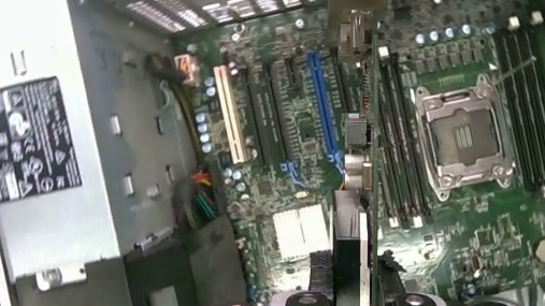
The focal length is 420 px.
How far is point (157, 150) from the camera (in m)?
0.314
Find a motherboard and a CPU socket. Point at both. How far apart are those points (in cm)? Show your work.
Motherboard: pixel (481, 210), depth ~ 37.5 cm
CPU socket: pixel (467, 149), depth ~ 37.2 cm
Offset in the image plane ~ 5.6 cm
Depth offset = 37.5 - 37.2 = 0.3 cm
Straight-line distance = sqrt(offset in the image plane**2 + depth offset**2) = sqrt(5.6**2 + 0.3**2) = 5.6 cm
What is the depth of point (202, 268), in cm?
28.1
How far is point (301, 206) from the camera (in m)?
0.378
